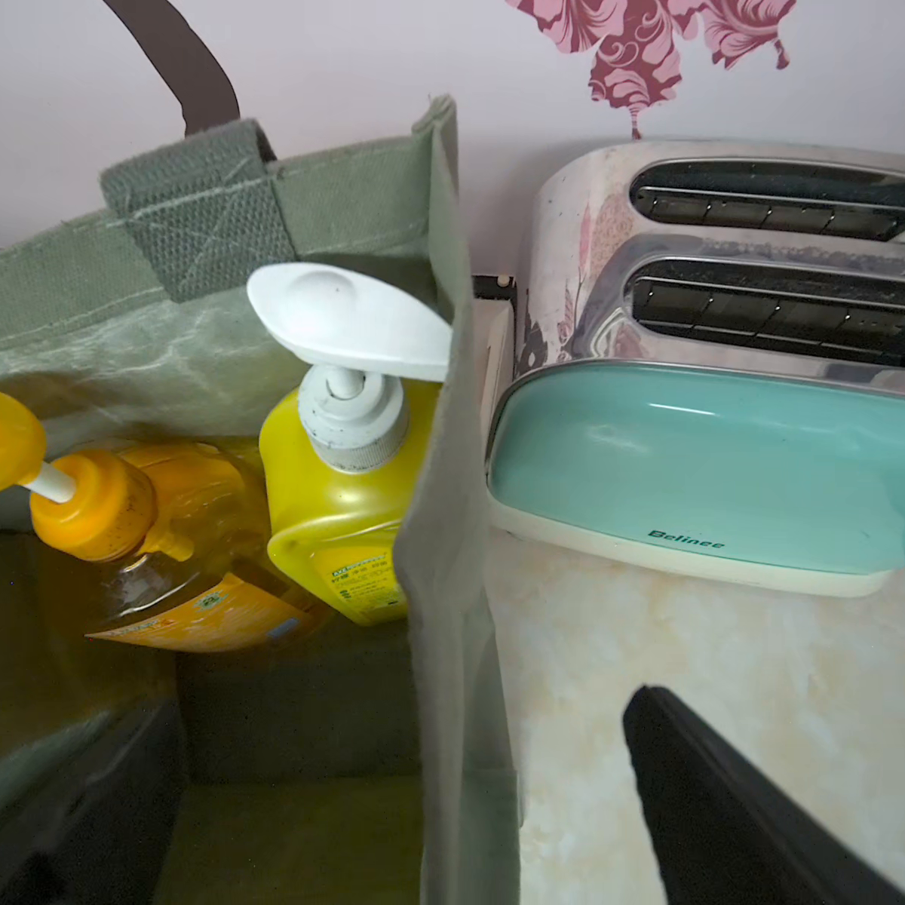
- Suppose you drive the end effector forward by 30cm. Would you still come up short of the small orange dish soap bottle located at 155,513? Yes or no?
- no
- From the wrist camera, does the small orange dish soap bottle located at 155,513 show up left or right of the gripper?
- left
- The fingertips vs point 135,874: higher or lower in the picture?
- higher
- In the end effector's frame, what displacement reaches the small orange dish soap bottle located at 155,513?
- left: 10.7cm, down: 3.5cm and forward: 11.4cm
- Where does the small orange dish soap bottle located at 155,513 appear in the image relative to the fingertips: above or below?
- above
